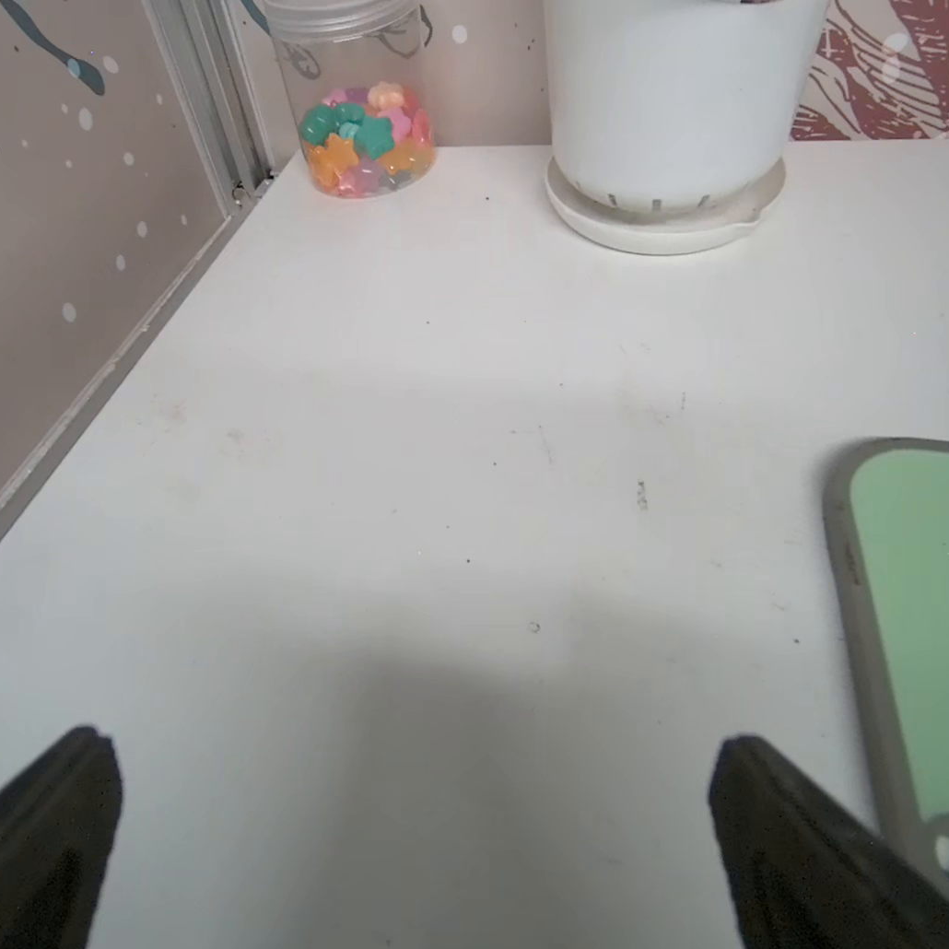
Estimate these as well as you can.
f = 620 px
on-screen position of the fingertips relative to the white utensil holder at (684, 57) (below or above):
below
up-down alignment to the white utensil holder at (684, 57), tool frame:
up: 9.5 cm
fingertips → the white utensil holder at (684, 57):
26.2 cm
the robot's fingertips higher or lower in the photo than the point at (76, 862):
higher
